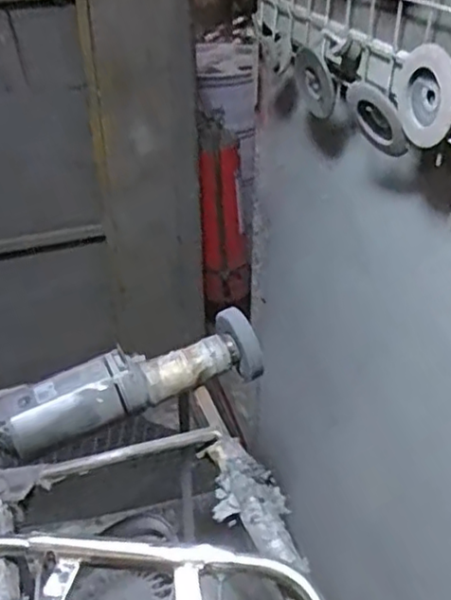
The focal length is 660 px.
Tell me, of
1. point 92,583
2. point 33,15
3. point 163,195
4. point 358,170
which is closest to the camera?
point 358,170

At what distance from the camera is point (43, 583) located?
70.0 centimetres

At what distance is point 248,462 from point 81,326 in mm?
1046

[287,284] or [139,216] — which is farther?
[139,216]

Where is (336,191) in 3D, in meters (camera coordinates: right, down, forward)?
(0.167, -0.163, 1.002)

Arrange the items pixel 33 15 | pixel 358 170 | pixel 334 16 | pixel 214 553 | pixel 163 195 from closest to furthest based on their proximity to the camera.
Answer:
pixel 214 553
pixel 334 16
pixel 358 170
pixel 33 15
pixel 163 195

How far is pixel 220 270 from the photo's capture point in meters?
1.827

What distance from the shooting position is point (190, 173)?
5.457 ft

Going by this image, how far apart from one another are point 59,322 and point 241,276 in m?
0.514

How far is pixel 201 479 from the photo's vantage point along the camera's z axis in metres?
1.642

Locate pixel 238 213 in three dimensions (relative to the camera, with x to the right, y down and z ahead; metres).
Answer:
(0.034, -0.236, 1.811)

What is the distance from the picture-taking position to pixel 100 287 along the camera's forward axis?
1761mm

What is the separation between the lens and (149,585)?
109.0 cm

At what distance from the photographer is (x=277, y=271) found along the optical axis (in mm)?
1265

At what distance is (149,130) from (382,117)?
2.855ft

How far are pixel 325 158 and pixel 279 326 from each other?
426mm

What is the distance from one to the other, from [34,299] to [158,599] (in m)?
0.911

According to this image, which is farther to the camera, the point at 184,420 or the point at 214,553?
the point at 184,420

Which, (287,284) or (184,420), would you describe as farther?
(287,284)

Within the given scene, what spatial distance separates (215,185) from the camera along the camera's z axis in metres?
1.734

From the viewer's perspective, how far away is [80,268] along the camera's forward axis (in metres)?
1.719

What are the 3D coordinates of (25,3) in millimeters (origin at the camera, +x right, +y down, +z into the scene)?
(-417, -617, 1374)

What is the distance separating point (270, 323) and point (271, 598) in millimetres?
596
